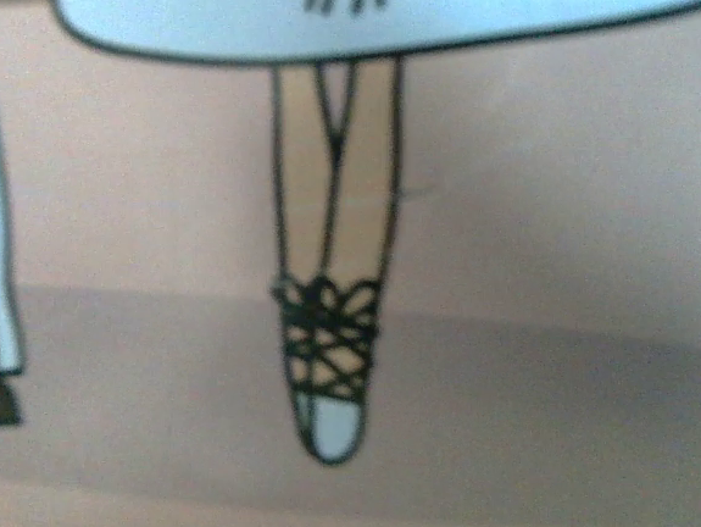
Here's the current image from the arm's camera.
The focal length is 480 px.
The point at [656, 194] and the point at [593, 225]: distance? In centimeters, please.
Around 1.6cm.
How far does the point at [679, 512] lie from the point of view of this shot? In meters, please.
Around 0.118m.
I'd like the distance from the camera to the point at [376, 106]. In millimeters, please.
Around 113mm.
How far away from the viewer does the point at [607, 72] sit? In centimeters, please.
Around 10.6cm.
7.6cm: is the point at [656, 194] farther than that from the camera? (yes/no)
Yes.
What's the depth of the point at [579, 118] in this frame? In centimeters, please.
Around 10.8cm.
